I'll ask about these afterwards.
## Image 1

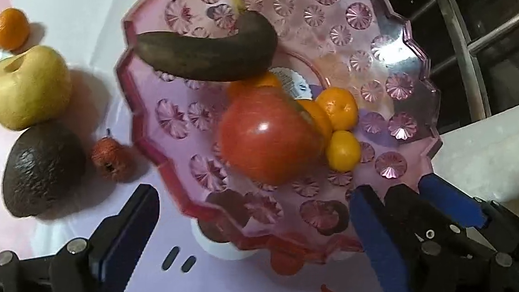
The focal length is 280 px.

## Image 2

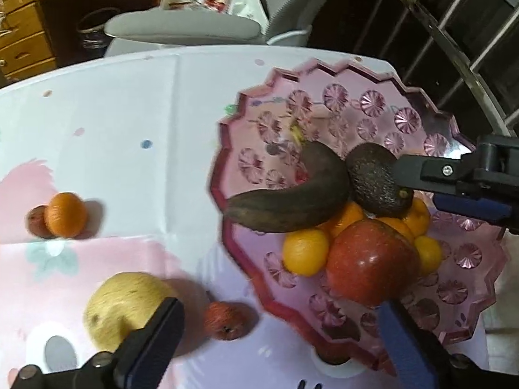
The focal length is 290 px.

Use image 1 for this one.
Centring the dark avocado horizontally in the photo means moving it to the right.
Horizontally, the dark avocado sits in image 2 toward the right.
